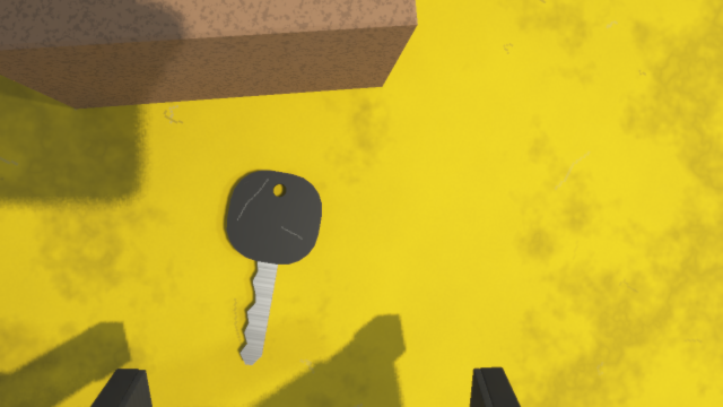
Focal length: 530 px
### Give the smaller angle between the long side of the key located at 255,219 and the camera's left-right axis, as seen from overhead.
80 degrees

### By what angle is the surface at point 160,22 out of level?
0 degrees

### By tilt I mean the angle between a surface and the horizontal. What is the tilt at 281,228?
0 degrees

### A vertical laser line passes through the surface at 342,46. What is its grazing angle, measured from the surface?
0 degrees

